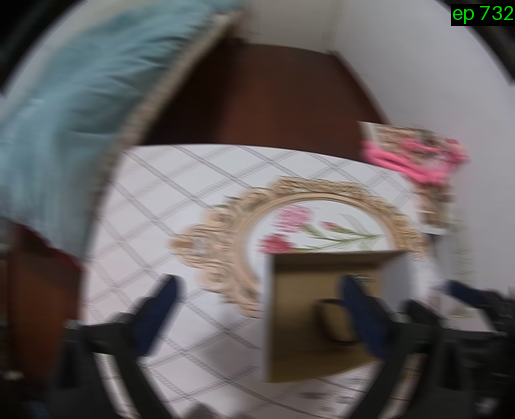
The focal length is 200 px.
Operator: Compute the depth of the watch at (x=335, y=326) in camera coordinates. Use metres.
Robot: Close to 0.210 m.
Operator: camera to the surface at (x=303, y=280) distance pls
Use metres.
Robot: Estimated at 0.233 m.
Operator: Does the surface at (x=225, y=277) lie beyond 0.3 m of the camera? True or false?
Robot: false
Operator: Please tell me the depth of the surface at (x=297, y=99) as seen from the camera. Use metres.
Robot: That's 1.077 m.
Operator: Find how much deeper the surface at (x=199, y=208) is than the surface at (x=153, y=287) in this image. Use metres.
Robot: Roughly 0.045 m farther from the camera.
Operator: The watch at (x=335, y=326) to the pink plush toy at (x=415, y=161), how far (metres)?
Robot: Roughly 0.841 m.
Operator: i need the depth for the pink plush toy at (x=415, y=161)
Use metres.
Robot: Maybe 0.649 m.
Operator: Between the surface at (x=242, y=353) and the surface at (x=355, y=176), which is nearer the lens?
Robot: Closer: the surface at (x=242, y=353)
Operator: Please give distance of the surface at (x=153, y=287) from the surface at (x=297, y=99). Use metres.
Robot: Best guess: 1.265 m.
